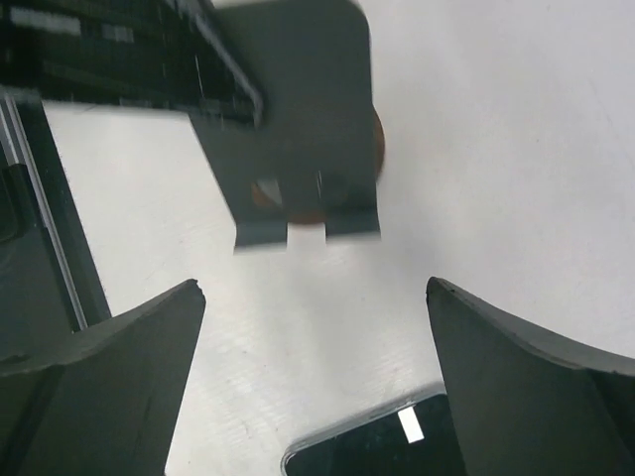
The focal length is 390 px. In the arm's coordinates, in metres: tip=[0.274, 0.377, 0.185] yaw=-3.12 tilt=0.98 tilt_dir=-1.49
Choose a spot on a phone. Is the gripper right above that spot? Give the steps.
Phone: at (411, 440)
Going straight down, the gripper lands at: (336, 283)
Gap right in the image ≈ 0.057 m
Gap up in the image ≈ -0.121 m
Image right, in the arm's axes = (cos(yaw), sin(yaw)) = (cos(-3.12), sin(-3.12)) = (-1.000, -0.022)
Image up, in the arm's axes = (-sin(yaw), cos(yaw)) = (0.022, -1.000)
Move = gap right · image right + gap up · image up = 0.057 · (-1.000, -0.022) + (-0.121) · (0.022, -1.000) = (-0.060, 0.120) m
New position = tip + move = (0.274, 0.377) + (-0.060, 0.120) = (0.214, 0.497) m
Distance to move = √((-0.060)² + 0.120²) = 0.134 m
Lined up (within 0.02 m)? 0.134 ≥ 0.02, so no
